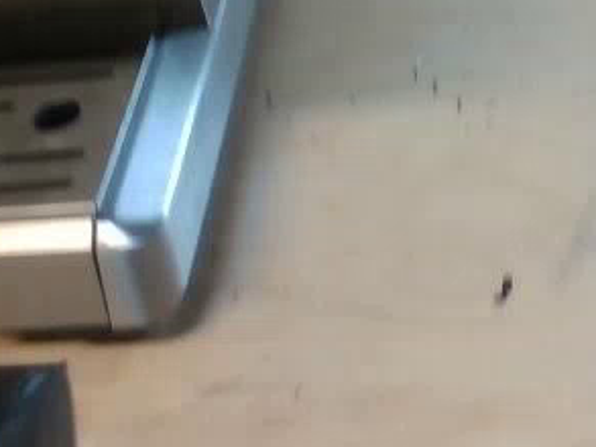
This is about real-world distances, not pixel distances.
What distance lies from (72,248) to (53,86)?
93mm

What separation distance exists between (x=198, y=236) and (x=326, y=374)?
9.5 cm

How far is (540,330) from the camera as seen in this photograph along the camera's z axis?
1.487 ft

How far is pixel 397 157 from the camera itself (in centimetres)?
53.2

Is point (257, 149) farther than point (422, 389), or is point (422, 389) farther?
point (257, 149)

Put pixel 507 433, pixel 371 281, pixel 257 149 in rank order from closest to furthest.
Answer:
pixel 507 433 < pixel 371 281 < pixel 257 149

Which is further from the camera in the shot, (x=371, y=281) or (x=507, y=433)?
(x=371, y=281)

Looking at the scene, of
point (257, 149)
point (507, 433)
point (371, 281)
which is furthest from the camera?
point (257, 149)

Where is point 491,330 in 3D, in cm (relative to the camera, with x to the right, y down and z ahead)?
(7.1, 4.0, 45.8)

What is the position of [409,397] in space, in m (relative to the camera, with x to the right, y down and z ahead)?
(0.040, 0.062, 0.444)

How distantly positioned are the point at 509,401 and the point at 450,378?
2.3cm

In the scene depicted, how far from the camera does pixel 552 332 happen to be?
0.451 m

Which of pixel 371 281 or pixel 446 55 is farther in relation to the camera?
pixel 446 55

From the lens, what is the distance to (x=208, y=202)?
0.535 meters

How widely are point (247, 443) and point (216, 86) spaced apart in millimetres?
157

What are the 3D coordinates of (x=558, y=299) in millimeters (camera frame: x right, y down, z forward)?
(97, 29, 461)

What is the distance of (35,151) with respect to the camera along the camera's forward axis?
0.490 meters

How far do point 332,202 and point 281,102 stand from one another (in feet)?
0.240

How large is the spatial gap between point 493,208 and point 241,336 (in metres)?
0.113

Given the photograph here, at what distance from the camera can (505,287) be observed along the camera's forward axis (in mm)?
471

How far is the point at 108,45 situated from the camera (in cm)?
53.0

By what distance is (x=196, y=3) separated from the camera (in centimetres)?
52.8

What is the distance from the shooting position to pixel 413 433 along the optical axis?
0.434m
